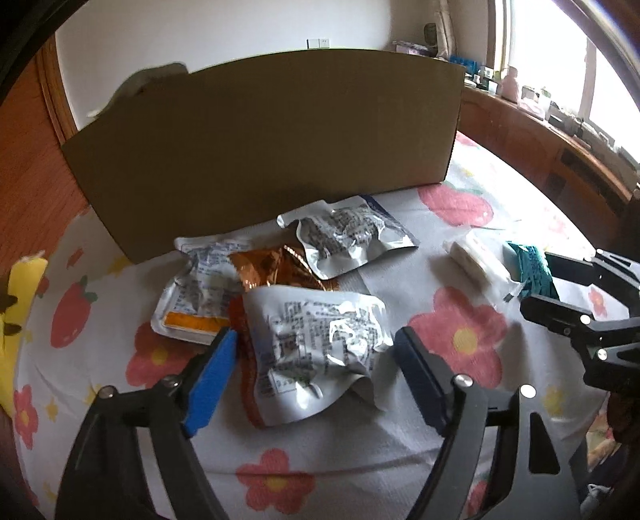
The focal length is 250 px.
Prompt: Work out how far the copper foil wrapper at (276, 265) is from the camera's viewpoint.
Response: About 13.1 cm.

Prompt: how far away is the orange strip at (195, 323) from the camera in this shot
Response: About 12.4 cm.

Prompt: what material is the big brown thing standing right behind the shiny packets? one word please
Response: cardboard

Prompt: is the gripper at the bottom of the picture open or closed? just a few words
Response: it's open

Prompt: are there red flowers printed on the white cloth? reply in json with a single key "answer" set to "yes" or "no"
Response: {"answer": "yes"}

Prompt: So how far away from us is pixel (307, 411) in this picture?
Response: About 9.0 cm.

